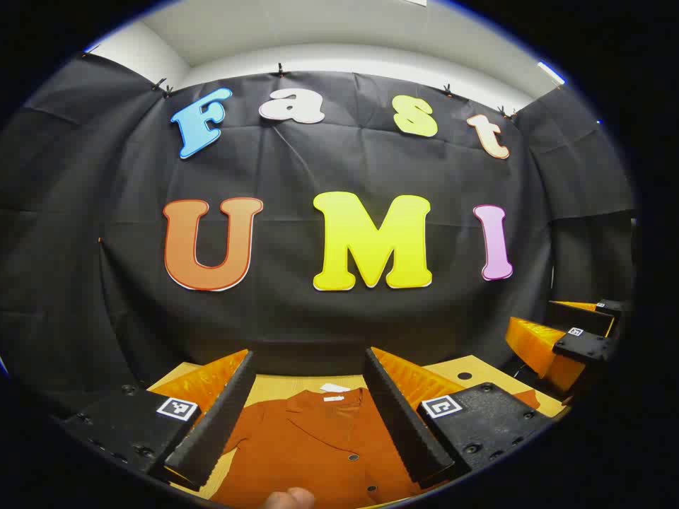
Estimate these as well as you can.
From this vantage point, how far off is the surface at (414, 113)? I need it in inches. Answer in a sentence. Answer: It's roughly 23.9 inches from the lens.
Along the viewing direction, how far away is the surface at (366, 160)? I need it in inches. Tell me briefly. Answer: About 22.9 inches from the camera.
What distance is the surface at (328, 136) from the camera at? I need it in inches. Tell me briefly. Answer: 22.3 inches.
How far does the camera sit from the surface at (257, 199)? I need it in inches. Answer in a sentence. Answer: It's roughly 21.9 inches from the lens.
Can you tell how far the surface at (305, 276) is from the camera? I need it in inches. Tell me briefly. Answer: Roughly 22.4 inches.
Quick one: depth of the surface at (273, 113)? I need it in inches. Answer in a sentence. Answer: That's 21.0 inches.
